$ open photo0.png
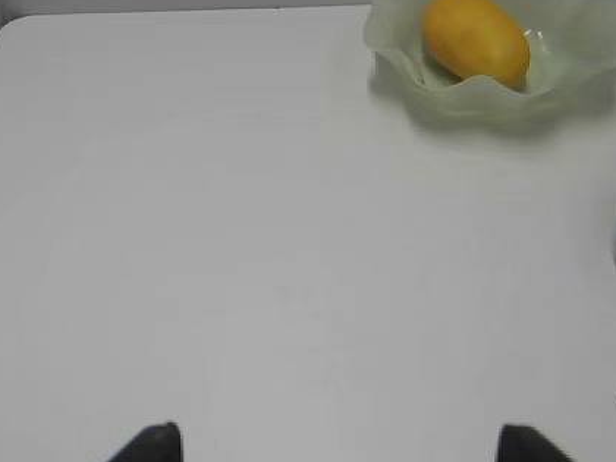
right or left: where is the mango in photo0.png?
right
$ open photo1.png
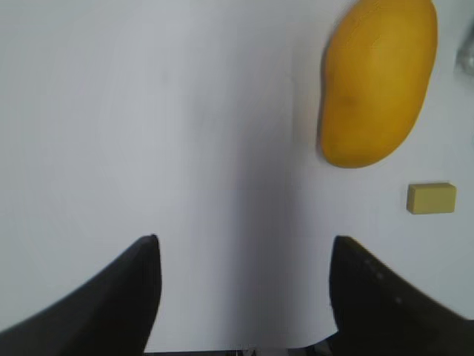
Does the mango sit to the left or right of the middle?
right
